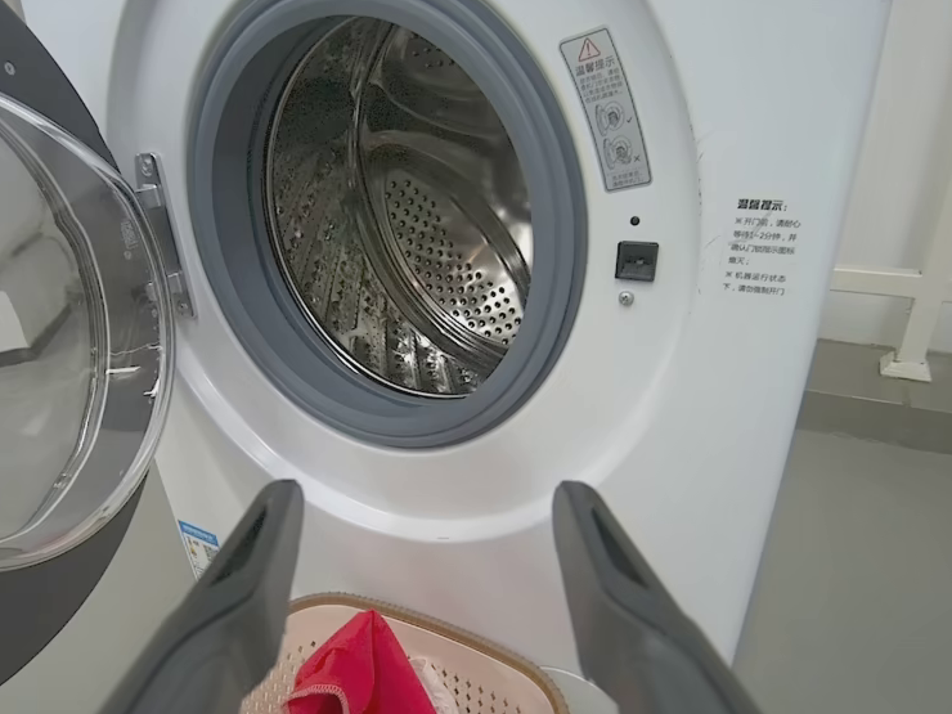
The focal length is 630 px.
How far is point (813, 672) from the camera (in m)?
0.664
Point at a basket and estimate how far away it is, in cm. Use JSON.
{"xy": [513, 708], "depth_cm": 54.3}
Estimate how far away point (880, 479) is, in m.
0.958
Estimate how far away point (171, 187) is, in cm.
53.0
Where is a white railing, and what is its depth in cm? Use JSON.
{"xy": [937, 290], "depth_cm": 99.7}
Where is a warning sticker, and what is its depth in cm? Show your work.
Position in the image: (588, 52)
Edges: (584, 35), (632, 186)
Span in the image = sqrt((632 - 584)**2 + (186 - 35)**2) = 158 px
Real span ~ 8.0 cm
Distance = focal length * real span / span in the image = 630 * 8.0 / 158 = 31.9 cm
